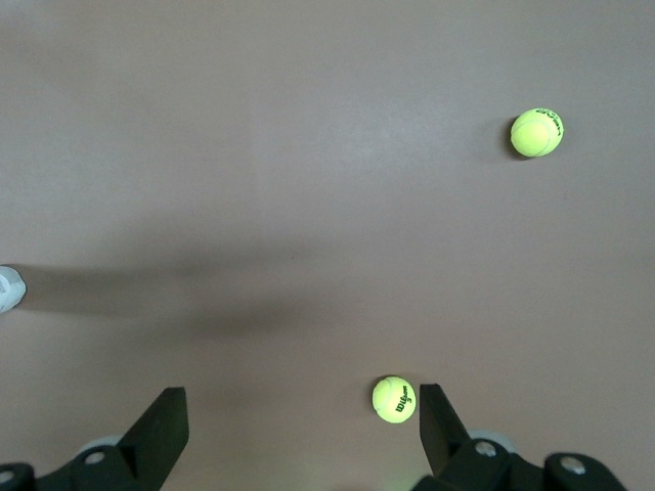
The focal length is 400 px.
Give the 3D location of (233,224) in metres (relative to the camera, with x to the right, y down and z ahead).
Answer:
(-0.150, -0.035, 0.618)

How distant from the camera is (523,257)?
624mm

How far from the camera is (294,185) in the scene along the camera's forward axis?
0.608m

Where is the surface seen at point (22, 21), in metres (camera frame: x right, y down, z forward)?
(-0.445, -0.325, 0.569)

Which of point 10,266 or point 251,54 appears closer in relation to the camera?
point 251,54

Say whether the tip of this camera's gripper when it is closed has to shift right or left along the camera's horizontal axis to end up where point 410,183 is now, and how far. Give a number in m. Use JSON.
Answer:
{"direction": "right", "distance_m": 0.135}

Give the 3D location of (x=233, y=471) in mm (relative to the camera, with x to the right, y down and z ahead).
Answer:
(-168, 392, 687)

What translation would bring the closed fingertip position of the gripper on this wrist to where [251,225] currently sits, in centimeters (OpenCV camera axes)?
(-11.2, -9.3, 45.4)

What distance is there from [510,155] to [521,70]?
0.125 m

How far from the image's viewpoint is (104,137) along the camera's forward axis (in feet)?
1.958

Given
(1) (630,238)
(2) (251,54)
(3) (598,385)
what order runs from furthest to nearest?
(3) (598,385)
(1) (630,238)
(2) (251,54)

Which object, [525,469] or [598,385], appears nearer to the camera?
[525,469]

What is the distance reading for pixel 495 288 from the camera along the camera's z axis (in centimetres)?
63.3

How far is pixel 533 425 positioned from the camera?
670 mm

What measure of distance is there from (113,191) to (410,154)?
0.462 metres

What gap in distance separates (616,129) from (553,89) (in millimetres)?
116

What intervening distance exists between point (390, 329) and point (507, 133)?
0.353 m

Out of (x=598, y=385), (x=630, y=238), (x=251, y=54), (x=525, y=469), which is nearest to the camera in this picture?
(x=525, y=469)

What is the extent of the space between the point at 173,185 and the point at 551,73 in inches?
23.28

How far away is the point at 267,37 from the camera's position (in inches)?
22.56

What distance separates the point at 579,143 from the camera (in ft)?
1.953

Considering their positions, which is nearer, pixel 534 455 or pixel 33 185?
pixel 33 185

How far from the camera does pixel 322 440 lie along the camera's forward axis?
26.63 inches

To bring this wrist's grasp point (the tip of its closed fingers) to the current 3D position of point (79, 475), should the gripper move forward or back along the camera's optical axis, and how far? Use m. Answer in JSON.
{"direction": "back", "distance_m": 0.066}

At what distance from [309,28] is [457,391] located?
61.7cm

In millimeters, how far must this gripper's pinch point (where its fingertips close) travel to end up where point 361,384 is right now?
527

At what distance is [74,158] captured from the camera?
601 millimetres
